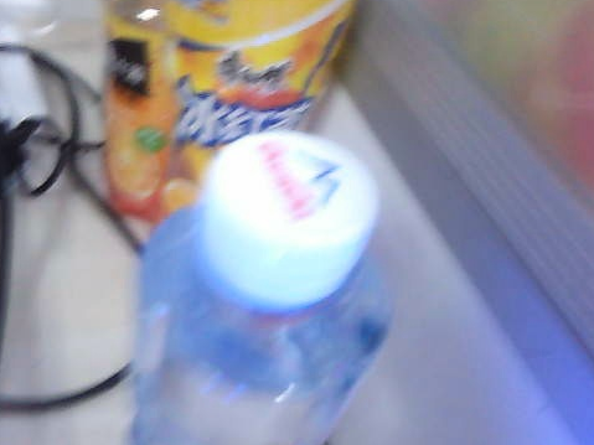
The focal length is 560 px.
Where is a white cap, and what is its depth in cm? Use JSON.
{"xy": [288, 197], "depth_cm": 10.3}
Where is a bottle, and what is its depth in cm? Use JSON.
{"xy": [263, 314], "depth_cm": 11.0}
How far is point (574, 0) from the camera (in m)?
0.145
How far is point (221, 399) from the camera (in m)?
0.117
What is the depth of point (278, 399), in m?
0.114
